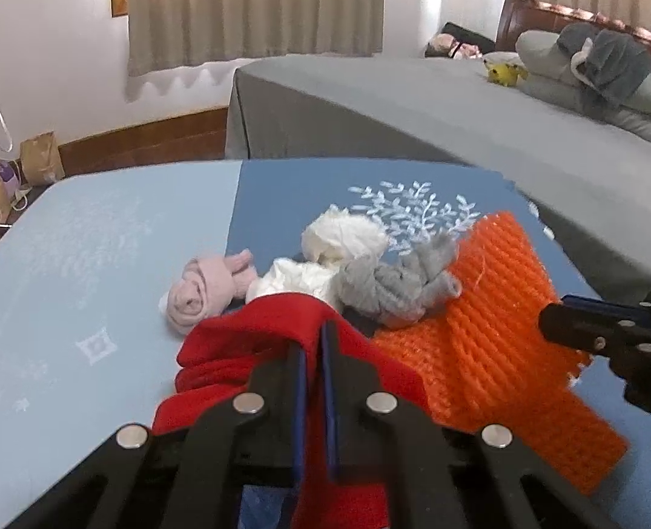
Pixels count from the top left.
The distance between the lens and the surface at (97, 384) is 18.5 centimeters.
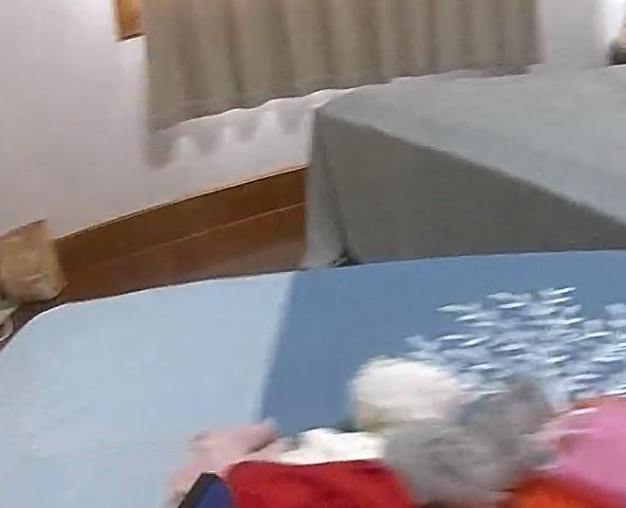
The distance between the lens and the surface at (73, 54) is 187.6 centimeters.
